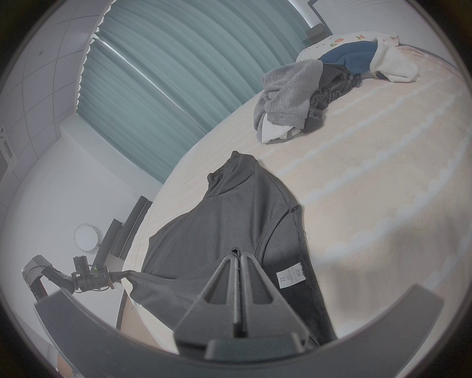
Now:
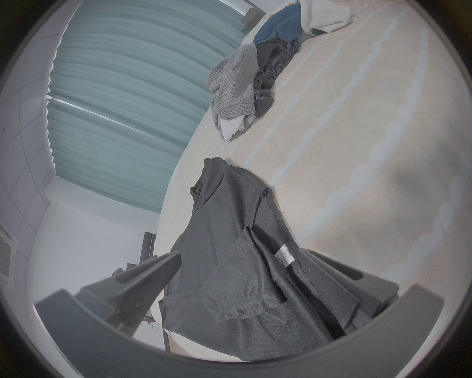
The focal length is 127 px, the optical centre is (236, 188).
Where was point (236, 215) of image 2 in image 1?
[257, 219]
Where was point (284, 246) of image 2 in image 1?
[299, 264]
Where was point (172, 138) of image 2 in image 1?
[200, 118]
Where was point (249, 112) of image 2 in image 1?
[298, 125]
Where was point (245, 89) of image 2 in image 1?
[302, 102]
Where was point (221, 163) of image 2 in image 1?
[254, 163]
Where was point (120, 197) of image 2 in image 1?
[129, 155]
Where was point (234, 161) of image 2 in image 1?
[266, 165]
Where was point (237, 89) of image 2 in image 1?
[295, 99]
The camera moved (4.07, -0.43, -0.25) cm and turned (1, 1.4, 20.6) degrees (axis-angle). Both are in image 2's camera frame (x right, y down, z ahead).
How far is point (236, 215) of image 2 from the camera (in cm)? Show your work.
Same point in image 1: (257, 219)
Lens distortion: small
Without the rotation = (257, 219) rotated by (-1, -1.4, -20.6) degrees = (264, 212)
Disparity in x = 264 - 236 = 28 px
Pixels from centre = 264 - 236 = 28 px
Depth = (focal length * move right - pixels from centre * move ahead) / disparity = (127 * 4.07 - 28 * (-0.25)) / 28 = (516.89 - (-7)) / 28 = 523.89 / 28 = 18.7 cm
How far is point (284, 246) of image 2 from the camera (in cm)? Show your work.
Same point in image 1: (299, 264)
Lens distortion: too large to triangulate
Depth by eye: about 12.1 cm
